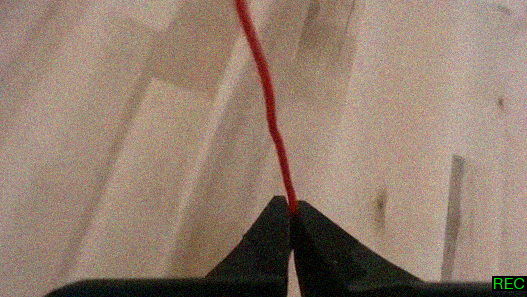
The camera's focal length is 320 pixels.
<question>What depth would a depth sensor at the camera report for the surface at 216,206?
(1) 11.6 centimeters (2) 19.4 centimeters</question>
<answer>(2) 19.4 centimeters</answer>
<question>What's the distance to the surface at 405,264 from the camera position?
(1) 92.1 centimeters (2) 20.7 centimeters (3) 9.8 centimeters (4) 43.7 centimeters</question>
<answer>(2) 20.7 centimeters</answer>
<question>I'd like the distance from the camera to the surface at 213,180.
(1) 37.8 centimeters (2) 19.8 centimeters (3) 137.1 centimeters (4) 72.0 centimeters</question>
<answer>(2) 19.8 centimeters</answer>
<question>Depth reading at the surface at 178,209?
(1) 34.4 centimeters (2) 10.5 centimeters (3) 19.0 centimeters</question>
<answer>(3) 19.0 centimeters</answer>
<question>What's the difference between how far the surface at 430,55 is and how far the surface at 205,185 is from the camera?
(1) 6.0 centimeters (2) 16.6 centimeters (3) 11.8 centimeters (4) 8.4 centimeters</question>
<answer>(1) 6.0 centimeters</answer>
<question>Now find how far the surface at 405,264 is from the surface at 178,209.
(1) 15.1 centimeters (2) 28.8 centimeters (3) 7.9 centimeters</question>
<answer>(1) 15.1 centimeters</answer>
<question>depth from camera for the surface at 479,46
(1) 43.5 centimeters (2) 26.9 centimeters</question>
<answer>(2) 26.9 centimeters</answer>
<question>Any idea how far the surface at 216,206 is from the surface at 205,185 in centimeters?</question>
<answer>1.5 centimeters</answer>
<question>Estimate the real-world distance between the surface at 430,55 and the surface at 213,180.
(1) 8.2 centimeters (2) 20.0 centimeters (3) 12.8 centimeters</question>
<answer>(2) 20.0 centimeters</answer>
